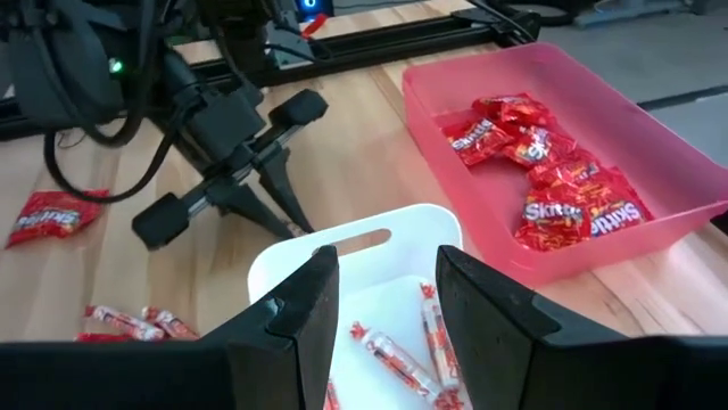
(1) If the red-and-white candy stick near (134, 328) were stacked directly on top of the shiny red candy packet near (476, 137), which way would the red-and-white candy stick near (134, 328) have to shift sideways in the image: right or left?
Solution: Right
(2) If the image is revealed gradually from the bottom up, which of the shiny red candy packet near (476, 137) or the red-and-white candy stick near (134, 328) appears last?
Solution: The shiny red candy packet
(3) Suppose a coordinate system puts the shiny red candy packet near (476, 137) at a lower x than the red-and-white candy stick near (134, 328). Toward which image side, left or right, does x increase?
Solution: Left
